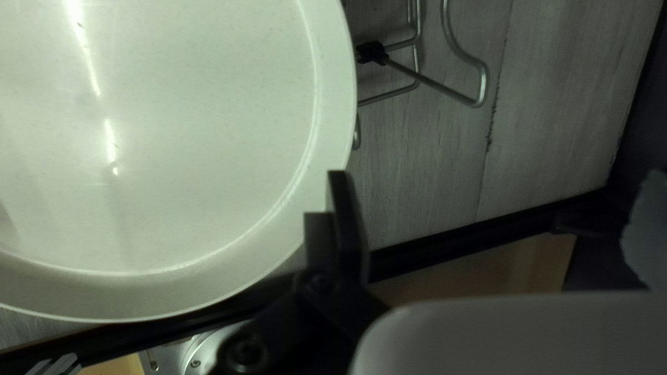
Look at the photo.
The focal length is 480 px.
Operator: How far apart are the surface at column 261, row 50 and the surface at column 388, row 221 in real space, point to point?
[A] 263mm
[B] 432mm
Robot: A
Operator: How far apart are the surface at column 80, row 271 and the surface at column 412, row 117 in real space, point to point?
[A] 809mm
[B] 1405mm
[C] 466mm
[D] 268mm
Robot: D
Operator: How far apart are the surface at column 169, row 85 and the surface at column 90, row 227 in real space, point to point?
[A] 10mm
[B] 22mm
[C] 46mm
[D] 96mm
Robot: D
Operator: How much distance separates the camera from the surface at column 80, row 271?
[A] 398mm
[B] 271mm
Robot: B
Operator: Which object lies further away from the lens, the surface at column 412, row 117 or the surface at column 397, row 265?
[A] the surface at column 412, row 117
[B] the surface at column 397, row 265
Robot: B
